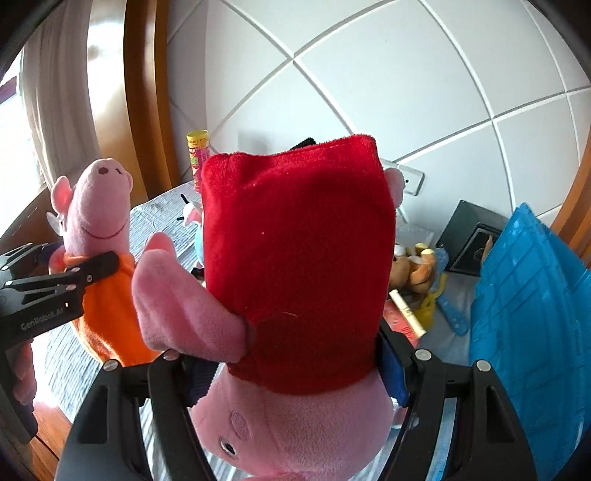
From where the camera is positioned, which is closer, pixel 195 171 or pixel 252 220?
pixel 252 220

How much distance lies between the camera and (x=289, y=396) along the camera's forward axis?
0.257ft

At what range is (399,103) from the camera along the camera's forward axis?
474 mm

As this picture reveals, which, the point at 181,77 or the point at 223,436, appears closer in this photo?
the point at 223,436

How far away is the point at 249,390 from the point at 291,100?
0.681 meters

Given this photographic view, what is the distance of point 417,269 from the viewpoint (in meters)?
0.421

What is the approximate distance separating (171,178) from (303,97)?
0.566m

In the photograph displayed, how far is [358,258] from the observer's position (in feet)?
0.277

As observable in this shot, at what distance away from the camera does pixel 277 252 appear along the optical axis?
80mm

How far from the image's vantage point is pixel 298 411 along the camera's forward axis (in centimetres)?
7.5

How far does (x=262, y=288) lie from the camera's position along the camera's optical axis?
0.263ft

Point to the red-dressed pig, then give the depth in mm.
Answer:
(296, 266), 80 mm

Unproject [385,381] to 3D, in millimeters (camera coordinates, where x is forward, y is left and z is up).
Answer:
(81, -39, -57)

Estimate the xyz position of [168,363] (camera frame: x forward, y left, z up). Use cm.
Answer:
(6.8, 4.8, -4.3)

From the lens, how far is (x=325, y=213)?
0.083 m

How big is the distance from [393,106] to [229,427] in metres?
0.688

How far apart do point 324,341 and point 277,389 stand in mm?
29
